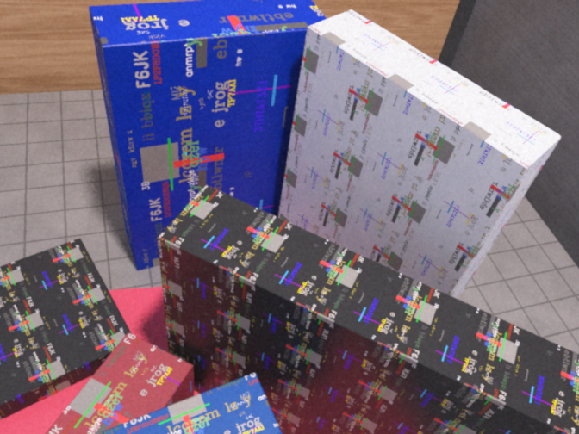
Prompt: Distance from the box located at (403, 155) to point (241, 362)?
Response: 20.4 cm

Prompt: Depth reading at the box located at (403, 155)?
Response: 40.6 cm

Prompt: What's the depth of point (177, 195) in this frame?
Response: 52.3 cm

